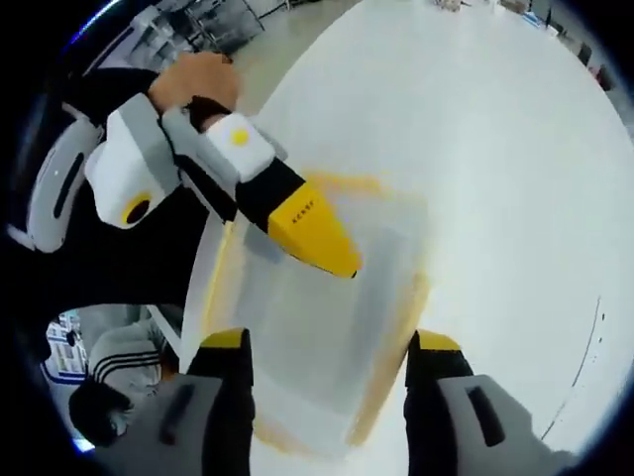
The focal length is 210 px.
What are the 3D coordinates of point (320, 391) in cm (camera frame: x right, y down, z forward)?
(-0.9, 15.5, 17.5)

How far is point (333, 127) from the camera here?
0.789 feet

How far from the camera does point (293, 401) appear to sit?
0.589 ft

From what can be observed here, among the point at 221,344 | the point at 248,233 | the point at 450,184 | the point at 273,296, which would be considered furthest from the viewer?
the point at 248,233

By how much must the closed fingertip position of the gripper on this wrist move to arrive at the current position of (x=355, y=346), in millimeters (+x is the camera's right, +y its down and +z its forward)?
(13, 44, 50)

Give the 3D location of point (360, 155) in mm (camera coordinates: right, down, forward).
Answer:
(34, -96, 219)

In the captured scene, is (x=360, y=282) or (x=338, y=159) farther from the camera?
(x=338, y=159)

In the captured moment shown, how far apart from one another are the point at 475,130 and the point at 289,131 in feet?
0.813

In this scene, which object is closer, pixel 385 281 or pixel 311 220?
pixel 311 220

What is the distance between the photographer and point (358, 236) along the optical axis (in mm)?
200

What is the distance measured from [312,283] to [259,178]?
135 millimetres

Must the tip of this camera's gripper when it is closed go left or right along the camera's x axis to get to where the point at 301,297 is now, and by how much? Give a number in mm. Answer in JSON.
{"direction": "left", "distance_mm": 39}

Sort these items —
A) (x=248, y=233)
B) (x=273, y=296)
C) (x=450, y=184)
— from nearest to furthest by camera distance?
1. (x=450, y=184)
2. (x=273, y=296)
3. (x=248, y=233)

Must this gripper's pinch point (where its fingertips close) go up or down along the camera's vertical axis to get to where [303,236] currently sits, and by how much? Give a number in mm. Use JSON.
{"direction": "up", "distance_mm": 57}

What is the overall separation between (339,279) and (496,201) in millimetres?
183

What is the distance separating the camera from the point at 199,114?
7.8cm

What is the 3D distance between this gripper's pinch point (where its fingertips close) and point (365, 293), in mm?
63

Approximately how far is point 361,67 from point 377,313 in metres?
0.363

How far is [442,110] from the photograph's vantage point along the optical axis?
0.655ft

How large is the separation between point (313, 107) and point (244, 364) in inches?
12.23

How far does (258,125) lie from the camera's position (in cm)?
28.9

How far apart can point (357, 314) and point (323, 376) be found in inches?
2.94

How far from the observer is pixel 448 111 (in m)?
0.197

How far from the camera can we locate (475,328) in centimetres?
14.5

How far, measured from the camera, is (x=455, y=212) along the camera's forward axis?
17.5cm

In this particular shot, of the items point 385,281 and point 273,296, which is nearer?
point 385,281

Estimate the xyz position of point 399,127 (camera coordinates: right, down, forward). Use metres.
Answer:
(0.083, -0.134, 0.212)
